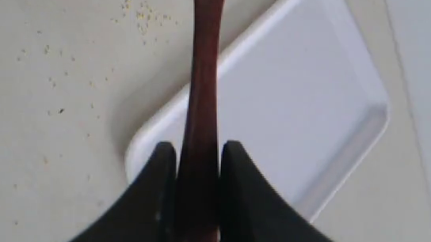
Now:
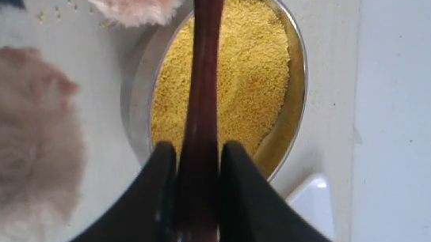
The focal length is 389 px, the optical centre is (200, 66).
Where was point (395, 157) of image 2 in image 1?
out of view
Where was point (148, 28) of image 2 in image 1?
out of view
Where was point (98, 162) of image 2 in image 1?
out of view
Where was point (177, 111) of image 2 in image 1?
out of view
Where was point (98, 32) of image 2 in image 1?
out of view
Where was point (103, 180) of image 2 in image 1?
out of view
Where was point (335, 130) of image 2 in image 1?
out of view
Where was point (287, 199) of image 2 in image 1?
[276, 5]
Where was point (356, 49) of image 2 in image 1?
out of view
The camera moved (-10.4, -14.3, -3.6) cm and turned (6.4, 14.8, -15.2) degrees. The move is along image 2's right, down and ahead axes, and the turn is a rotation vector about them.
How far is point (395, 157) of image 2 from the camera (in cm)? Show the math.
Match in image 1: out of view, so can't triangulate
Depth ~ 45.5 cm
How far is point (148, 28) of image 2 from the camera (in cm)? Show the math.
Match in image 1: out of view, so can't triangulate
Depth ~ 22.4 cm
